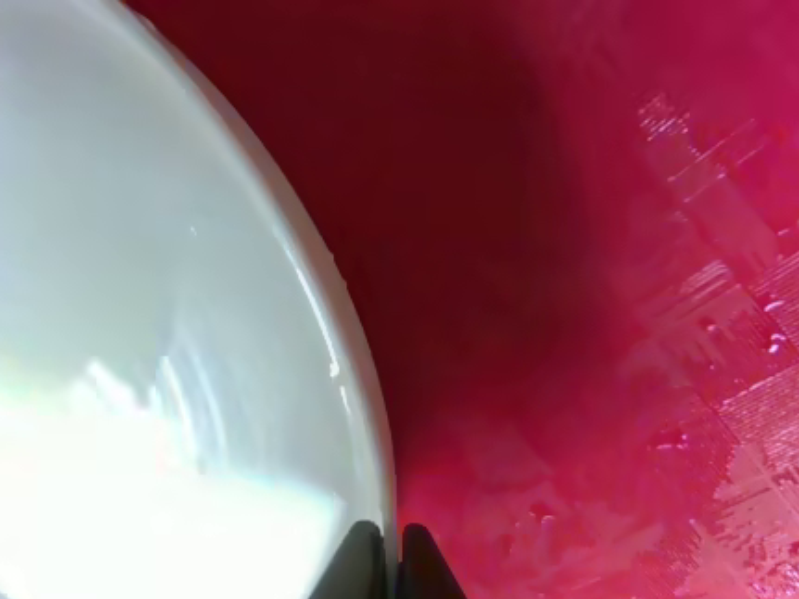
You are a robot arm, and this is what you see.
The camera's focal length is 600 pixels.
Question: Is the gripper to the left of the white plate at 93,434 in the image?
Answer: no

Question: What distance along the pointing axis separates the jaws from the white plate at 93,434? Measure in millimeters. Number only.
Answer: 39

